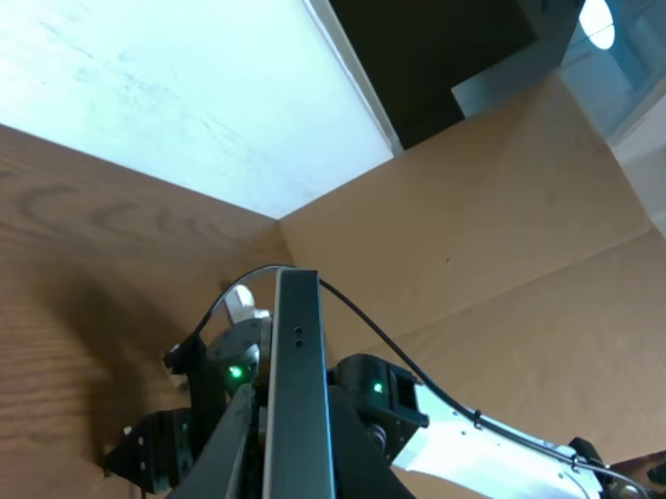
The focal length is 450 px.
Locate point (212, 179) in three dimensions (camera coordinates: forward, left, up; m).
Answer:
(0.863, 0.234, 0.136)

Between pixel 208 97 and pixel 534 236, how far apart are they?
0.779m

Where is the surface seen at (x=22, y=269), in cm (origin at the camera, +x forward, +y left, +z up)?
(43.5, 31.5, -2.0)

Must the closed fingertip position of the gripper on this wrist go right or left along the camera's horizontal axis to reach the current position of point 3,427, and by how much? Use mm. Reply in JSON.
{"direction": "left", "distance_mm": 266}

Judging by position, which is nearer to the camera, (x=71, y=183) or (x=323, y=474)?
(x=323, y=474)

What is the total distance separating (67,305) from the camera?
18.39 inches

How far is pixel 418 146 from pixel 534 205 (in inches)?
12.20

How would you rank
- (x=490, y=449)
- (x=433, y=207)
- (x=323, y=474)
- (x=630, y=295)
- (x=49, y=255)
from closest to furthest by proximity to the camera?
1. (x=323, y=474)
2. (x=490, y=449)
3. (x=49, y=255)
4. (x=630, y=295)
5. (x=433, y=207)

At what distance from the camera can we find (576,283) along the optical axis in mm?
1006

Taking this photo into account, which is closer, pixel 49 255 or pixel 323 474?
pixel 323 474

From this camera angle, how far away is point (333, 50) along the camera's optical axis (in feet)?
2.135

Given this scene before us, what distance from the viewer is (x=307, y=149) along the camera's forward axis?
36.07 inches

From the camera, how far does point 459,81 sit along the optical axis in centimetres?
104.1

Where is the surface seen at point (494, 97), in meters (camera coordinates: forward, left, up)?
(1.104, -0.385, 0.365)

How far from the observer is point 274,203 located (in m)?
1.122

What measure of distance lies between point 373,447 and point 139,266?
0.609 metres

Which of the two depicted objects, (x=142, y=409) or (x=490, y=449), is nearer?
(x=490, y=449)

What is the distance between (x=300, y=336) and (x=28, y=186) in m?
0.531

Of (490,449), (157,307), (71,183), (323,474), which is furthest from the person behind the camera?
(157,307)

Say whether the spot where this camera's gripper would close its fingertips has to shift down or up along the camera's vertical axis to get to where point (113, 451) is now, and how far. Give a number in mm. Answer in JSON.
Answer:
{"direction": "down", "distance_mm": 157}

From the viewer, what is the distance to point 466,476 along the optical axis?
376mm

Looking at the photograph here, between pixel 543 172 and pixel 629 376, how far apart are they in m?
0.464

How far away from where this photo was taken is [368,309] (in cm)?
113.8

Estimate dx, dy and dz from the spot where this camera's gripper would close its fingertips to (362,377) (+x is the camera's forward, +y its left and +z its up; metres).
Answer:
(0.283, -0.031, -0.073)

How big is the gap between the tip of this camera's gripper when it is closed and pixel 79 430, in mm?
425

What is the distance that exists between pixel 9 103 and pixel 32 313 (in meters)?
0.237

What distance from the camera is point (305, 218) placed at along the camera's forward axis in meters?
1.230
